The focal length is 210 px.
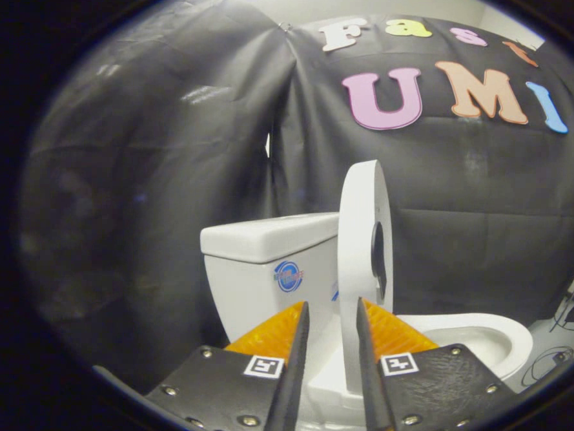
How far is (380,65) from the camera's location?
0.600m

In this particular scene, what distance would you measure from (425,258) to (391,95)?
0.693m

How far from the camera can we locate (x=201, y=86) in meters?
0.516

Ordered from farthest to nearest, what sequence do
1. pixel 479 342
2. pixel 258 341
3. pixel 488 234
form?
pixel 488 234 → pixel 479 342 → pixel 258 341

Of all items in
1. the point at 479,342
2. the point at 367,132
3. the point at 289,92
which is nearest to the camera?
the point at 479,342

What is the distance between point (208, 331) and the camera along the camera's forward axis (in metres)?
0.490

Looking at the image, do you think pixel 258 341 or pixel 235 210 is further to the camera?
pixel 235 210

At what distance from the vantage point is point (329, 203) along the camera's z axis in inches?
29.28

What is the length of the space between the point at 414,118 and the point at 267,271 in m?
0.732

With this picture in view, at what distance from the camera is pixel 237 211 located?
0.594 meters

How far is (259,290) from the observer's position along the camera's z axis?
0.208 metres

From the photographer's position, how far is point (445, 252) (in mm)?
526

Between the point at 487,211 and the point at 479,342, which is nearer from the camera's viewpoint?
the point at 479,342

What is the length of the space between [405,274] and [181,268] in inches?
27.08

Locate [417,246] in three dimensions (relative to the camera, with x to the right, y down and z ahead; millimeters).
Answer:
(416, 115, 582)

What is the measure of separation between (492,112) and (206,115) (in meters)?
0.949

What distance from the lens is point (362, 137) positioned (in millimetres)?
677

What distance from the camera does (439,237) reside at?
538 millimetres

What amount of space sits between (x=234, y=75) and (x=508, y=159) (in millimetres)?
995

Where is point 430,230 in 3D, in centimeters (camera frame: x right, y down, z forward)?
(44.7, 5.2, 55.6)

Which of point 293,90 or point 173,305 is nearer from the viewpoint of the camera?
point 173,305

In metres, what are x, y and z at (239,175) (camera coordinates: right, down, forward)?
(-0.139, -0.130, 0.593)

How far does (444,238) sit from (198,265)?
2.392ft
